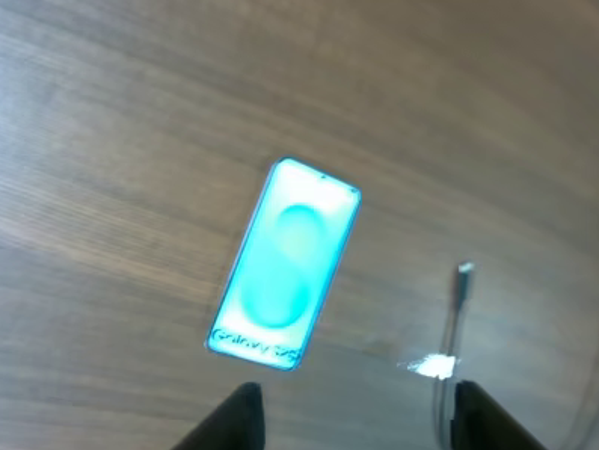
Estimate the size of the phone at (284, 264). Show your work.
Real size ≈ 14.7 cm
Opposite edges: (248, 360), (321, 171)
Apparent size = √((321 - 248)² + (360 - 171)²) = 203 px
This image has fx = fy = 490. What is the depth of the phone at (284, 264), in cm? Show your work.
Depth = focal length · real size / apparent size = 490 · 14.7 / 203 = 35.5 cm
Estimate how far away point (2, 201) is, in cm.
29.1
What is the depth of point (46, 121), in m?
0.298
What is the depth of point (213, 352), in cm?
34.5
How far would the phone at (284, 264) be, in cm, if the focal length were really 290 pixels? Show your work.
Depth = focal length · real size / apparent size = 290 · 14.7 / 203 = 21.0 cm
